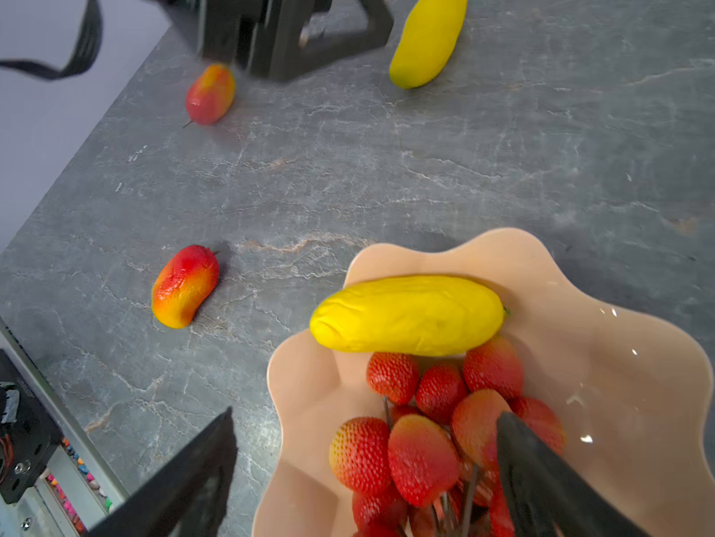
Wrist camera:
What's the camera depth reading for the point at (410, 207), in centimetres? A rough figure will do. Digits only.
29

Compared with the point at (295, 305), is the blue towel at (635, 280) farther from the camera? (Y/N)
no blue towel visible

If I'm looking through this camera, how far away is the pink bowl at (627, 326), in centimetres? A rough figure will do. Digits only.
16

